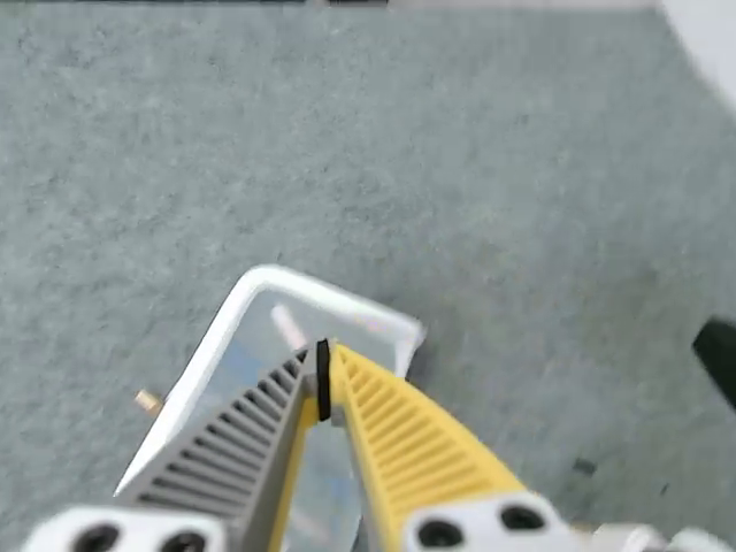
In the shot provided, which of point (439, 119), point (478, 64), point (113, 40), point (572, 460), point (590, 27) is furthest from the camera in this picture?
point (590, 27)

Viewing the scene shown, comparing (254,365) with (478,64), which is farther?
(478,64)

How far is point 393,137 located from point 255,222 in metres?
0.15

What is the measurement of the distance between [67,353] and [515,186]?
374 millimetres

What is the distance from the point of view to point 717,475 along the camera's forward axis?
390 mm

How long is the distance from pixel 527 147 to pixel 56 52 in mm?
409

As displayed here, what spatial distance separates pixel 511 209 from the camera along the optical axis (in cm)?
45.6

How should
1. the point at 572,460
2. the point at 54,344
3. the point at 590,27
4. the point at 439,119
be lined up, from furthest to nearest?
1. the point at 590,27
2. the point at 439,119
3. the point at 572,460
4. the point at 54,344

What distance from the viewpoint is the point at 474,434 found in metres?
0.36

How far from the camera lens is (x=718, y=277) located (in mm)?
485

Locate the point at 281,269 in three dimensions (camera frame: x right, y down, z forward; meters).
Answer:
(-0.053, 0.000, 0.373)

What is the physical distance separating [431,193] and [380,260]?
0.278 ft

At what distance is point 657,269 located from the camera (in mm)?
469

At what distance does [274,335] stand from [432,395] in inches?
4.58

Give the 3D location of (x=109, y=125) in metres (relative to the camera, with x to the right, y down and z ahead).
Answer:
(-0.183, -0.107, 0.391)

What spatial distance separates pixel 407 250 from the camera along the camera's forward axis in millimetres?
409

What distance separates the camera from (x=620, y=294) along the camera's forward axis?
1.458ft

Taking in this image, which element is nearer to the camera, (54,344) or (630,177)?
(54,344)

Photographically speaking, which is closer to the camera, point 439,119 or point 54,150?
point 54,150

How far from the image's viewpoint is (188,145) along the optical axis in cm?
40.1

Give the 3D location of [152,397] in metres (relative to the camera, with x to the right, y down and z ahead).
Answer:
(-0.121, 0.076, 0.312)

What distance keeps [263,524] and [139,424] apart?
25.8 centimetres

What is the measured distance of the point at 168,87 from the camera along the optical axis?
1.381 feet
